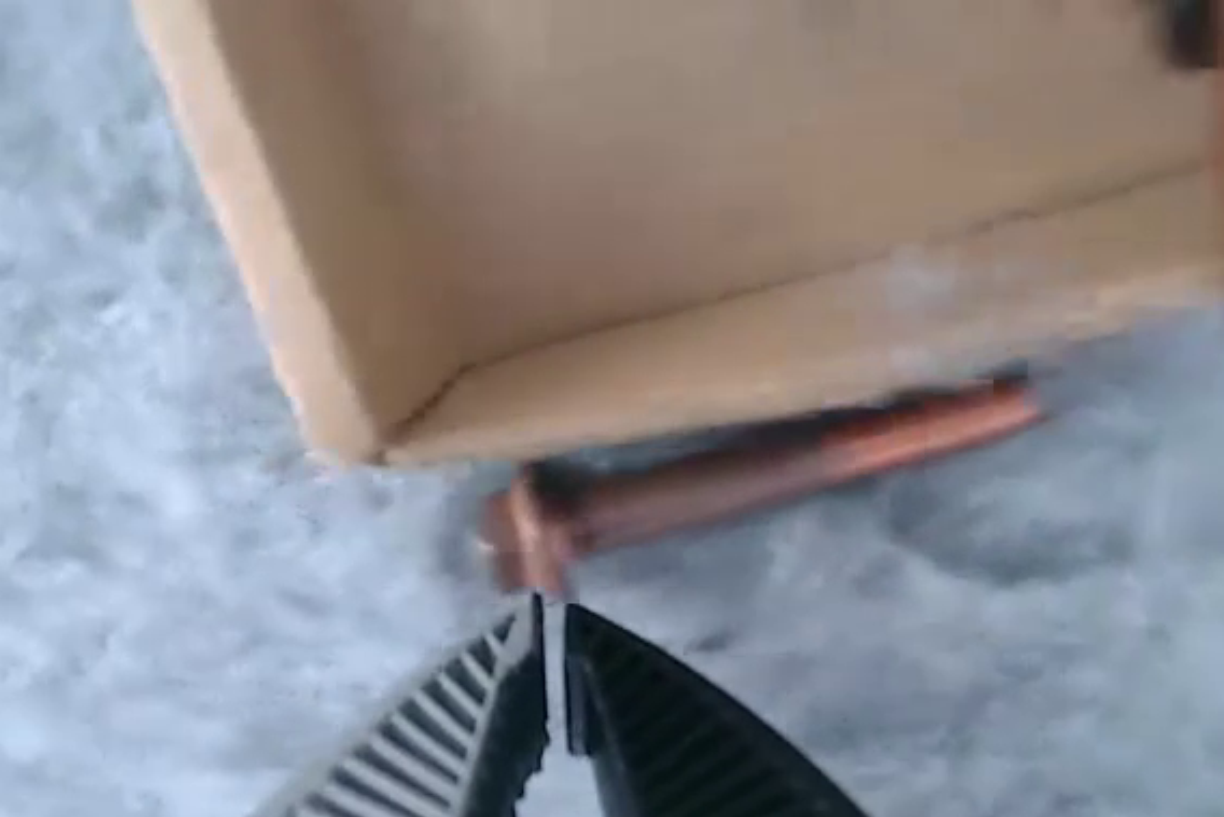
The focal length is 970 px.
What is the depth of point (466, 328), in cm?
11.8
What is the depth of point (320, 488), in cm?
12.6
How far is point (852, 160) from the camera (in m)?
0.11
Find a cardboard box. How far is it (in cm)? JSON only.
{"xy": [531, 227], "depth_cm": 11.4}
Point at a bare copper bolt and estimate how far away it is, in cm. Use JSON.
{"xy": [541, 527], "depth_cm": 12.1}
